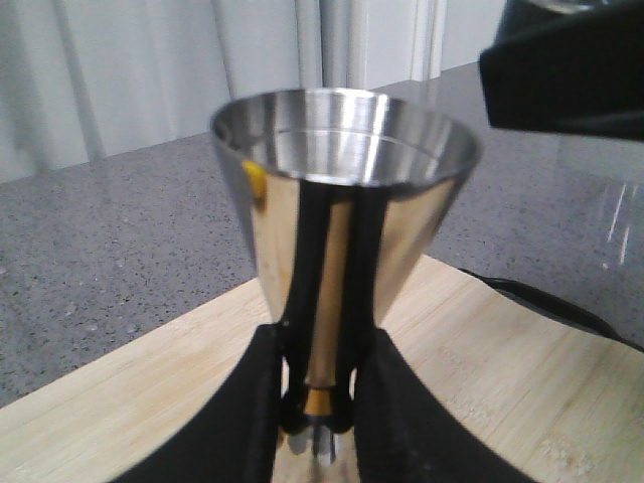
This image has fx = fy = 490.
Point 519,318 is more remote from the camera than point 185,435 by 20.5 centimetres.
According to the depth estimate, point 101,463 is 19.9 centimetres from the camera.
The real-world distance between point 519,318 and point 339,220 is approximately 23.4 centimetres.
